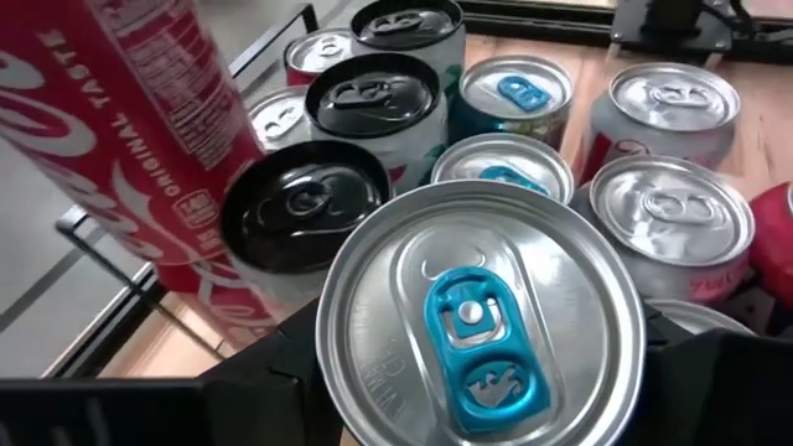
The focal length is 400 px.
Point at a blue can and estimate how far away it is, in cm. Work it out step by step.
Pixel: (513, 99)
Opposite edges: (455, 97), (569, 104)
Size in the image = sqrt((569 - 455)**2 + (104 - 97)**2) = 114 px
Actual size ~ 5.1 cm
Depth = focal length * actual size / size in the image = 400 * 5.1 / 114 = 17.9 cm
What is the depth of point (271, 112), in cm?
21.4
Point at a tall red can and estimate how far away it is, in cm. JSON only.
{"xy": [772, 203], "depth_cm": 15.3}
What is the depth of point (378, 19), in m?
0.20
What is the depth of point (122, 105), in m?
0.10
